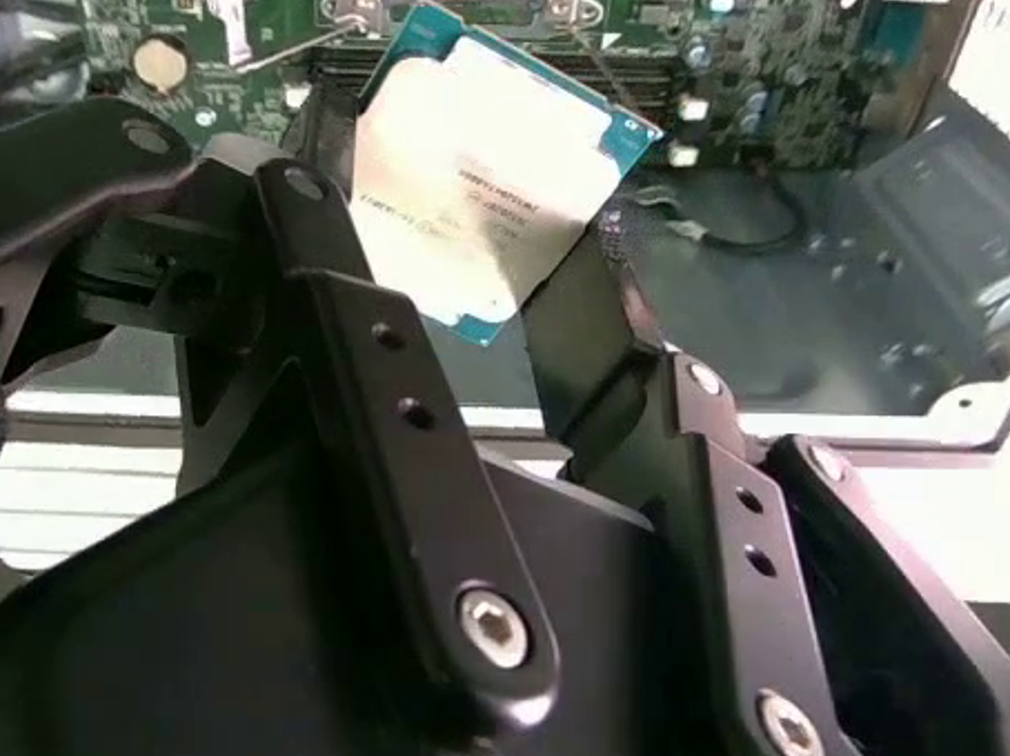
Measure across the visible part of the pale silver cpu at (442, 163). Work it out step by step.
True size ≈ 4.3 cm
Opposite edges: (359, 115), (575, 240)
Size in the image = √((575 − 359)² + (240 − 115)²) = 250 px
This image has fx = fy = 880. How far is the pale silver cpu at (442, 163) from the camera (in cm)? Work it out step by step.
Depth = focal length × true size / size in the image = 880 × 4.3 / 250 = 15.1 cm
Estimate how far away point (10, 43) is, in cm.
35.5
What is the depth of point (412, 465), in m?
0.072
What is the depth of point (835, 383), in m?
0.256
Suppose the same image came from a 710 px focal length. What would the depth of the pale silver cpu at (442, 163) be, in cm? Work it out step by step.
Depth = focal length × true size / size in the image = 710 × 4.3 / 250 = 12.2 cm
